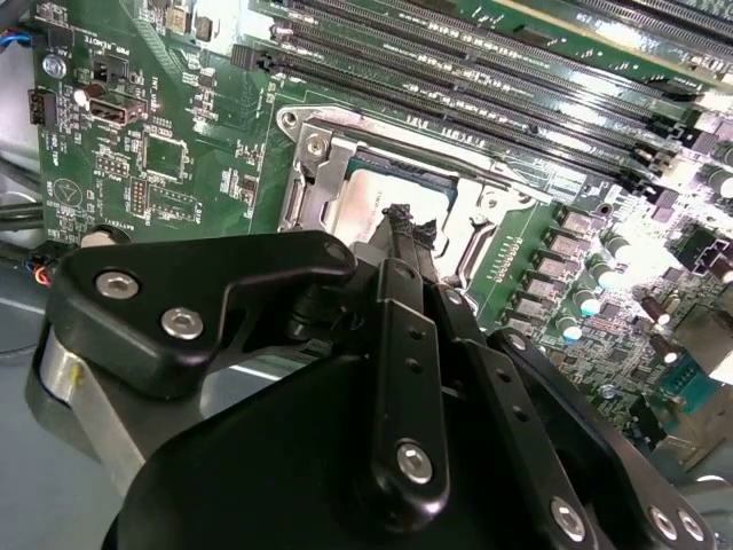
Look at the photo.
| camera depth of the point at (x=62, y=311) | 0.068 m |
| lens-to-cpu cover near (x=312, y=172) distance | 0.175 m |
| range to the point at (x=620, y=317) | 0.199 m |
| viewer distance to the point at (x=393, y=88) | 0.158 m |
